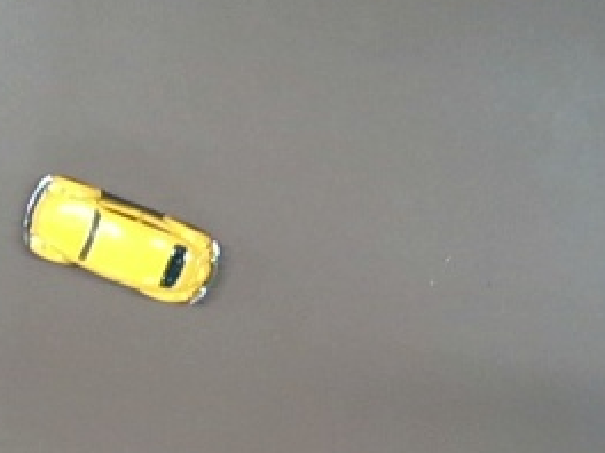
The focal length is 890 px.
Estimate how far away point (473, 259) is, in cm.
51.9
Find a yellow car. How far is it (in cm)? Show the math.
Location: (131, 245)
Endpoints: (29, 207), (213, 276)
Size in pixels = √((213 - 29)² + (276 - 207)²) = 197 px
Actual size ≈ 11.2 cm
Distance from the camera = focal length · actual size / size in pixels = 890 · 11.2 / 197 = 50.6 cm
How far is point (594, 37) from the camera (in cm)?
49.3
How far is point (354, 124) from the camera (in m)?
0.505
